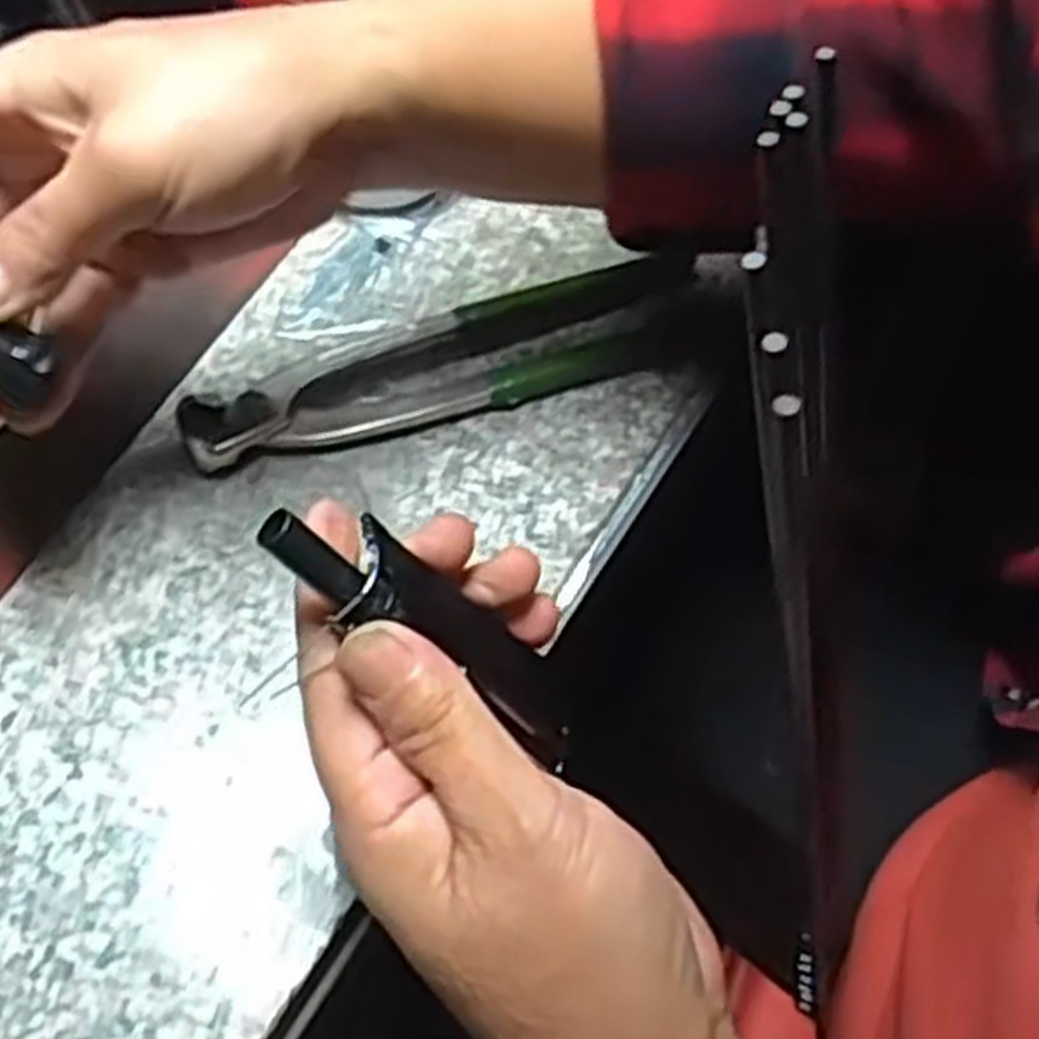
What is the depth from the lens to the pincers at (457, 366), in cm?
41.3
